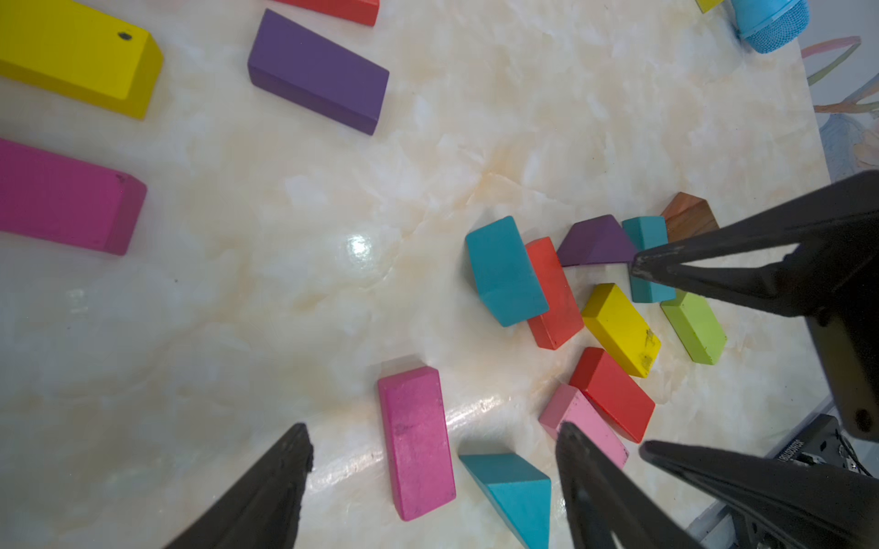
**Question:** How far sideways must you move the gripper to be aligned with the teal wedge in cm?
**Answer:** right by 3.8cm

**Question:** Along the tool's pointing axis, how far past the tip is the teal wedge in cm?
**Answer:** 2.4cm

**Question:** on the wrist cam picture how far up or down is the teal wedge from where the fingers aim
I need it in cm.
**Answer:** down by 6.8cm

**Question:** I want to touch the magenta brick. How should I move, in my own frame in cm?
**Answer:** left by 0.9cm, down by 4.8cm, forward by 3.4cm

